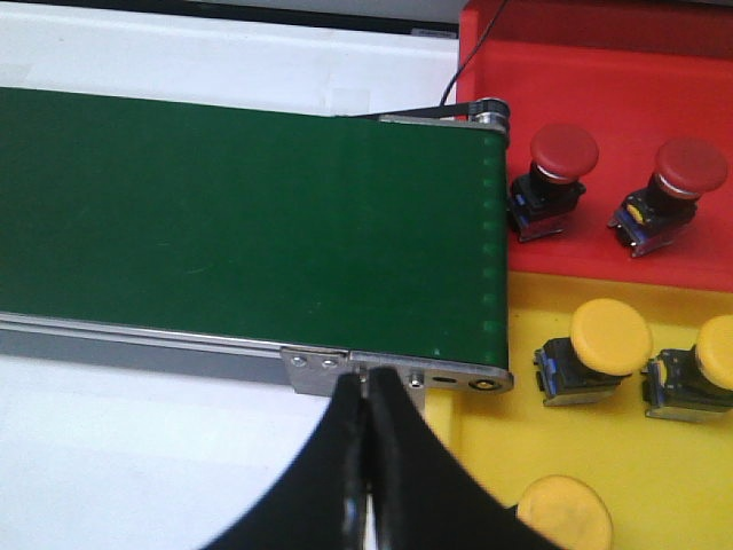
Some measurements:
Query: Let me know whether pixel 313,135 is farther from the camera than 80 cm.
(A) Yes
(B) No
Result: B
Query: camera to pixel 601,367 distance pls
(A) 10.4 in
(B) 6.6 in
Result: A
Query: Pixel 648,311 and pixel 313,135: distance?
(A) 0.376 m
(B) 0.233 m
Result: B
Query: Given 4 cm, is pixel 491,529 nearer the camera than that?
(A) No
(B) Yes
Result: A
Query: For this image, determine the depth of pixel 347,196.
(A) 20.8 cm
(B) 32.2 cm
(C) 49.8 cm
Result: B
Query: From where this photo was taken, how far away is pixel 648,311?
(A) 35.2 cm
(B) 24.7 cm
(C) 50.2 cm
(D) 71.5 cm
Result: A
